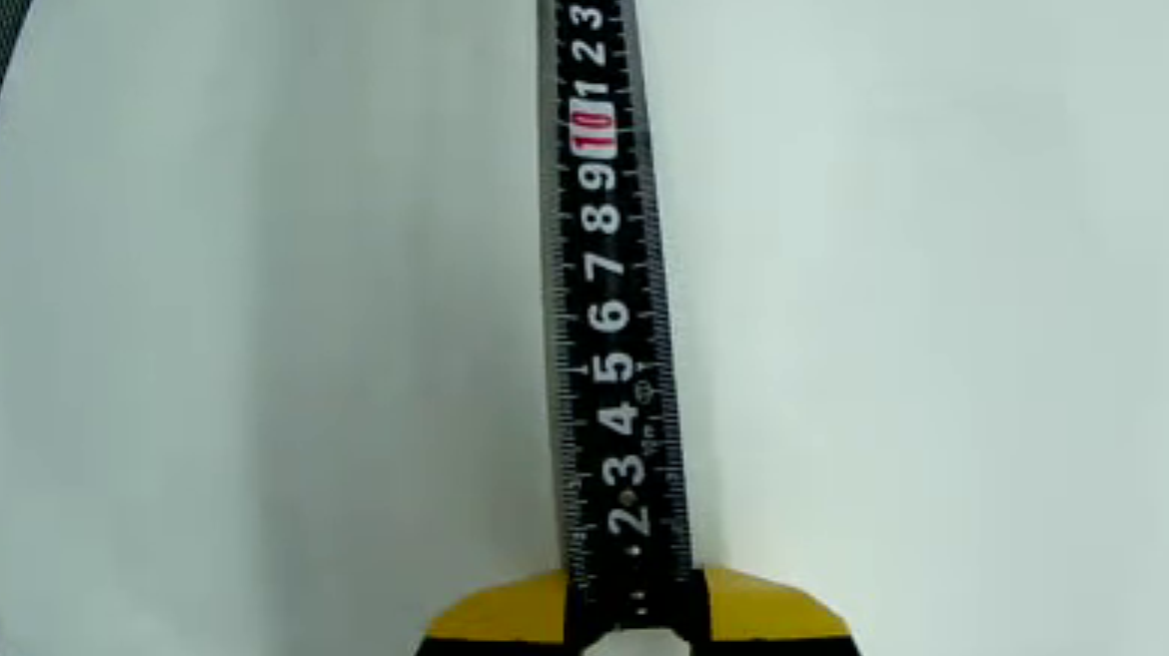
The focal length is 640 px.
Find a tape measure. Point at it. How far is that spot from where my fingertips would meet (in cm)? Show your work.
Where the fingertips would meet: at (659, 571), depth ≈ 12.5 cm
Tape measure: at (612, 360), depth ≈ 11.7 cm
Ahead = object depth − fingertip depth = 11.7 − 12.5 = -0.8 cm
Right of the fingertips ≈ -0.9 cm
Down from the fingertips ≈ -4.7 cm
Straight-line distance = √(ahead² + right² + down²) = √((-0.8)² + (-0.9)² + (-4.7)²) = 4.9 cm
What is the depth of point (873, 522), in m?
0.12
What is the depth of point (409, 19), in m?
0.15
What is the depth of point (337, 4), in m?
0.15
